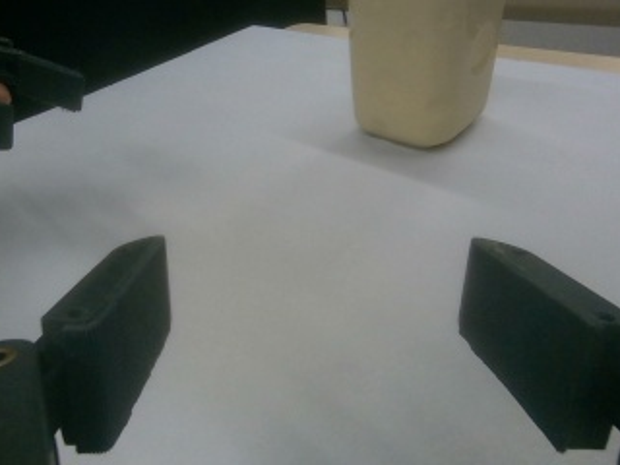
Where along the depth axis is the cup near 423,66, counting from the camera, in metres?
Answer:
The depth is 0.275 metres.
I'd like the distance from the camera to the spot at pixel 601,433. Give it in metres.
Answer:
About 0.071 metres from the camera.
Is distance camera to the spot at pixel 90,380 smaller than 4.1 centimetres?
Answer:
No.
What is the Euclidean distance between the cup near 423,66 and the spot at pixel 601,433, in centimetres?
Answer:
About 24.8 centimetres apart.
